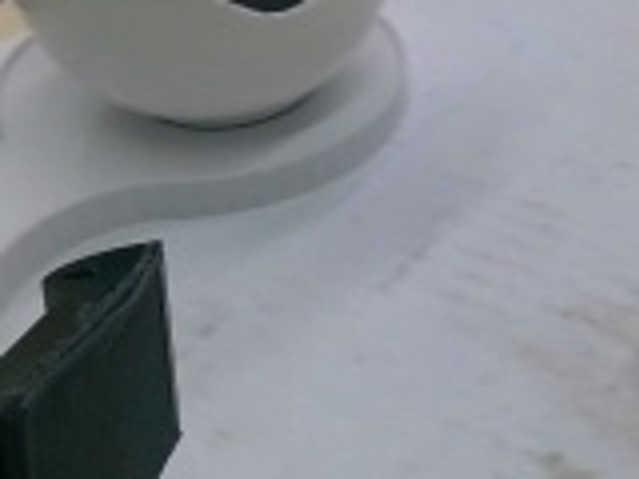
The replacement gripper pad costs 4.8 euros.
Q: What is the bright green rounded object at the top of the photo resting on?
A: The rounded object is not bright green but off-white, and it rests on a pale base with a curved edge.
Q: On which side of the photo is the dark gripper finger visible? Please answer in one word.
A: Left
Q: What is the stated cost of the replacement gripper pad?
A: The replacement gripper pad costs 4.8 euros.
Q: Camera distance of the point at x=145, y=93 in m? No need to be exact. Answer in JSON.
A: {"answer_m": 0.31}
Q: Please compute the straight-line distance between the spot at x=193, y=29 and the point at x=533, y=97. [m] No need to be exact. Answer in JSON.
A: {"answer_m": 0.16}
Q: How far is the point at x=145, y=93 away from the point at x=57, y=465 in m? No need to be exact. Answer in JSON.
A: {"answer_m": 0.24}
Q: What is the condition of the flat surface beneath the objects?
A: Scuffed and marked
